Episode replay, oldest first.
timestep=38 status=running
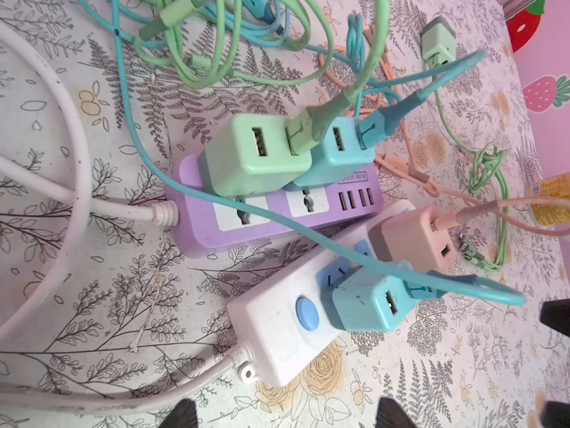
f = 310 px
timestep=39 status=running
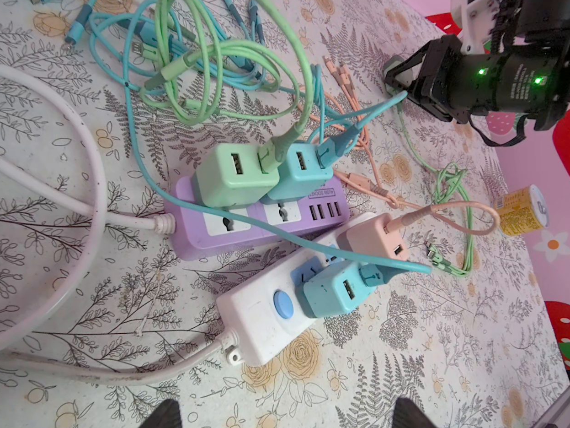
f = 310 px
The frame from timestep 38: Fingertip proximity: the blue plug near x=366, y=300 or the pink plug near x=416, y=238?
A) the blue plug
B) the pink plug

A)

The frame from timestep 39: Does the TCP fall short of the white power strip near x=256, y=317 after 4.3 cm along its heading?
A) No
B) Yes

B)

